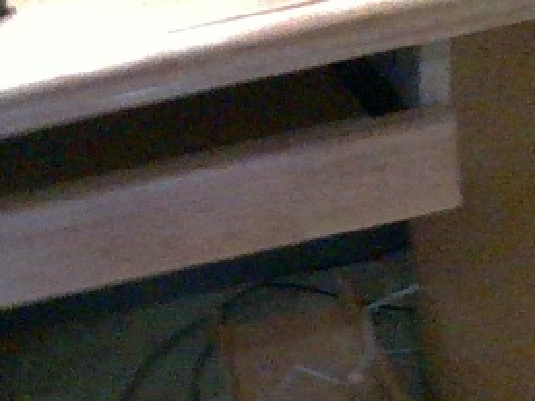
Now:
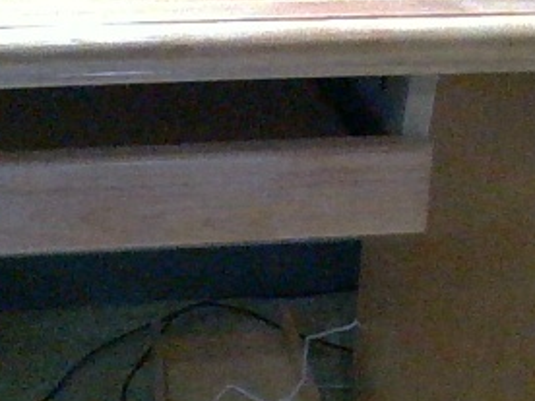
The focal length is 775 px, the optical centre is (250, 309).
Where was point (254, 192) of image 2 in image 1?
[273, 197]
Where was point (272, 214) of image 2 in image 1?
[295, 215]
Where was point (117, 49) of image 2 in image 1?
[103, 75]
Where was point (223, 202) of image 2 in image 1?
[242, 212]
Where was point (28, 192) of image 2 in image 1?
[41, 237]
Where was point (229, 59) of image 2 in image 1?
[221, 63]
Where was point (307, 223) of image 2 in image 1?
[333, 219]
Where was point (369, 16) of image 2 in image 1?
out of view
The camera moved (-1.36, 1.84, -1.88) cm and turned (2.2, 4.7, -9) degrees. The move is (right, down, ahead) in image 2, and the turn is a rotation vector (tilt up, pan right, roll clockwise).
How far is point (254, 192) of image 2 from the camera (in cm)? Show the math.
Same point in image 1: (273, 197)
Lens distortion: small
With the camera's turn undone = (273, 197) rotated by (-2.2, -4.7, 9) degrees = (225, 227)
Disparity in y = 227 - 192 = 35 px
Pixels from centre = 227 - 309 = -82 px
Depth = (focal length · move down - pixels from centre · move ahead) / disparity = (775 · 1.84 - (-82) · (-1.88)) / 35 = (1426 - 154.16) / 35 = 1271.84 / 35 = 36.3 cm
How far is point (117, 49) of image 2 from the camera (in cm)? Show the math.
Same point in image 1: (103, 75)
Lens distortion: small
With the camera's turn undone = (103, 75) rotated by (-2.2, -4.7, 9) degrees = (75, 78)
Disparity in x = 75 - 117 = -42 px
Pixels from centre = 75 - 250 = -175 px
Depth = (focal length · move right - pixels from centre · move ahead) / disparity = (775 · (-1.36) - (-175) · (-1.88)) / (-42) = (-1054 - 329) / (-42) = -1383 / (-42) = 32.9 cm
